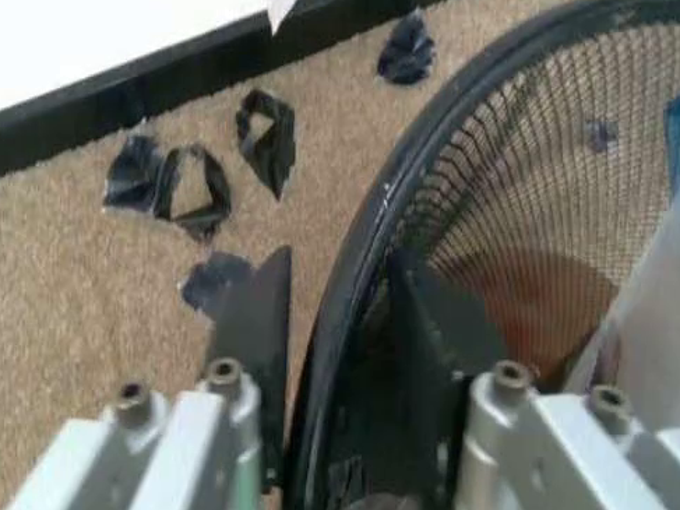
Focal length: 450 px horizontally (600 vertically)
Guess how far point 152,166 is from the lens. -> Around 0.373 meters.
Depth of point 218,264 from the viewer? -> The camera is 0.360 meters from point 218,264.
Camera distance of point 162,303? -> I'd say 0.348 meters.
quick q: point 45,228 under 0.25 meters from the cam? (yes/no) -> no
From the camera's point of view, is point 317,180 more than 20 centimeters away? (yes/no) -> yes
